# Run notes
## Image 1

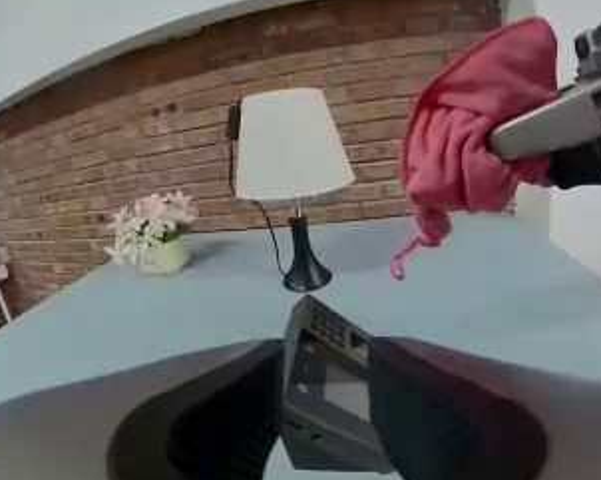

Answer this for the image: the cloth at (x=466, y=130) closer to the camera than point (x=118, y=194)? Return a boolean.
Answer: true
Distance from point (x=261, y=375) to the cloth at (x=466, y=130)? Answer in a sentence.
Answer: In the real scene, the cloth at (x=466, y=130) and point (x=261, y=375) are separated by 18.8 centimetres, point to point.
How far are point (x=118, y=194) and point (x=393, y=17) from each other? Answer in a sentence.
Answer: The distance of point (x=118, y=194) from point (x=393, y=17) is about 110.7 centimetres.
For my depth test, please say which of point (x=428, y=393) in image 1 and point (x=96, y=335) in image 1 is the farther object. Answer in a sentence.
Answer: Checking point (x=428, y=393) in image 1 against point (x=96, y=335) in image 1, the farther from the camera turns out to be point (x=96, y=335) in image 1.
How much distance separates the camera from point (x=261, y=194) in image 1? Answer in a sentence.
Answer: The distance from the camera to point (x=261, y=194) in image 1 is 45.2 centimetres.
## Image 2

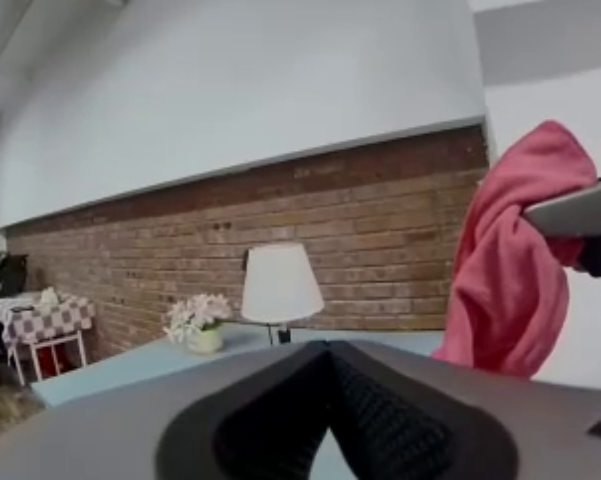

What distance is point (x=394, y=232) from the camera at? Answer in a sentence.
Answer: The distance from the camera to point (x=394, y=232) is 98.8 centimetres.
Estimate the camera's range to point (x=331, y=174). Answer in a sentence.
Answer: The z-distance from the camera to point (x=331, y=174) is 107.1 centimetres.
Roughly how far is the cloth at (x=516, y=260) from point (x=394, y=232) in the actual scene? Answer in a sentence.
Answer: A string stretched from the cloth at (x=516, y=260) to point (x=394, y=232) would measure 83.4 centimetres.
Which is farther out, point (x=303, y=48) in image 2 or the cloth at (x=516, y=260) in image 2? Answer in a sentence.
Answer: In terms of distance to the camera, between point (x=303, y=48) in image 2 and the cloth at (x=516, y=260) in image 2 the larger belongs to point (x=303, y=48) in image 2.
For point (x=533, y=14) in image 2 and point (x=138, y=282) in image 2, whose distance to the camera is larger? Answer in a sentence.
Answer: From the camera's viewpoint, the farther of point (x=533, y=14) in image 2 and point (x=138, y=282) in image 2 is point (x=138, y=282) in image 2.
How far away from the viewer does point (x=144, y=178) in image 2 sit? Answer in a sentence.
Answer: Judging by eye, point (x=144, y=178) in image 2 is 134.0 centimetres from the camera.
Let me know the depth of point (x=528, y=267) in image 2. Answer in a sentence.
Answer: Looking through the camera, point (x=528, y=267) in image 2 is about 17.2 centimetres away.
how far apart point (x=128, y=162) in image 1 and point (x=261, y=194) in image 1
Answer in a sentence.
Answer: Point (x=261, y=194) in image 1 lies at a distance from point (x=128, y=162) in image 1 of about 79.0 centimetres.
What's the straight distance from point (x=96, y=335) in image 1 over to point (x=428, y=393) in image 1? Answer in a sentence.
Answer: The vector from point (x=96, y=335) in image 1 to point (x=428, y=393) in image 1 has a length of 59.2 centimetres.
